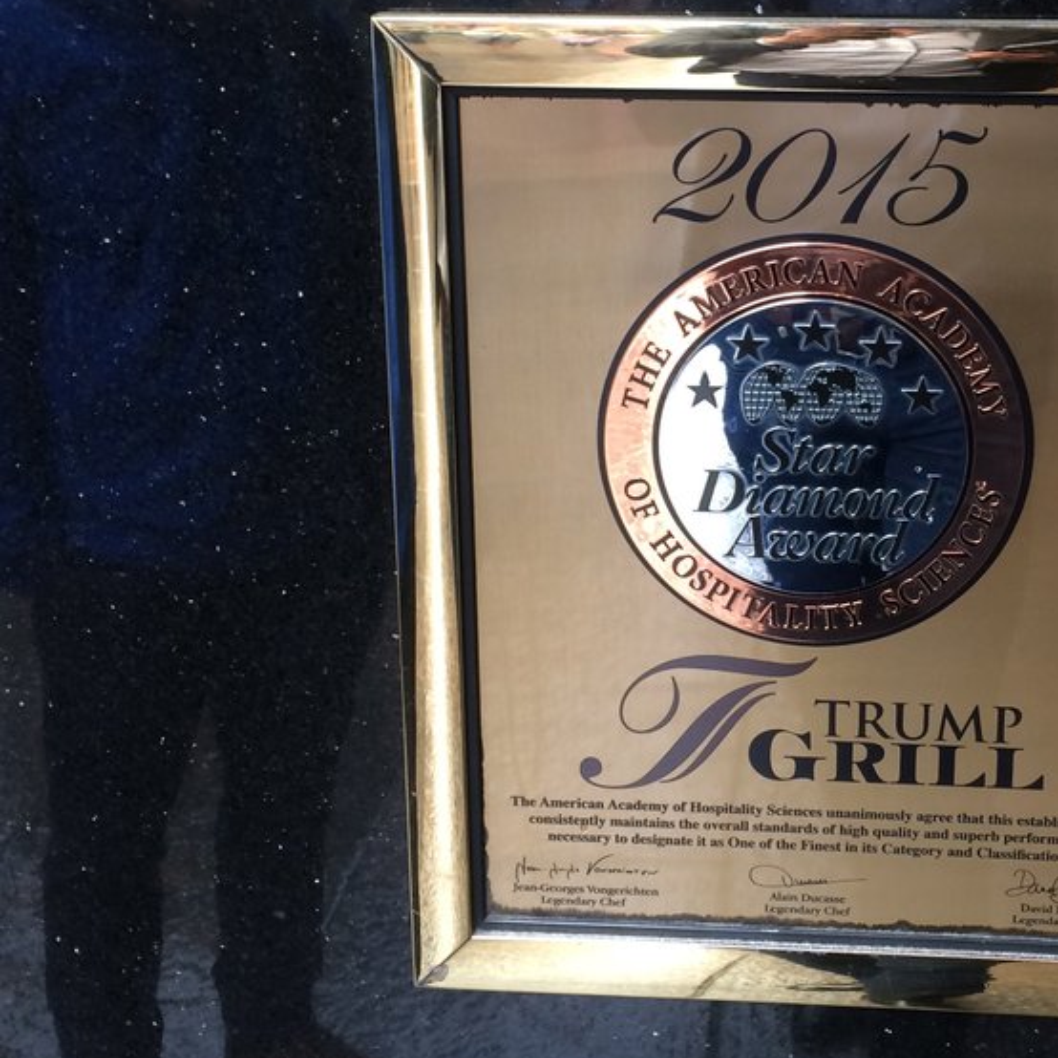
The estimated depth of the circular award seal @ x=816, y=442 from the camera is 1.10 m.
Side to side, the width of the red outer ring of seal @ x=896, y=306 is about 0.23 m.
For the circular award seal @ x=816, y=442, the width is 0.23 m.
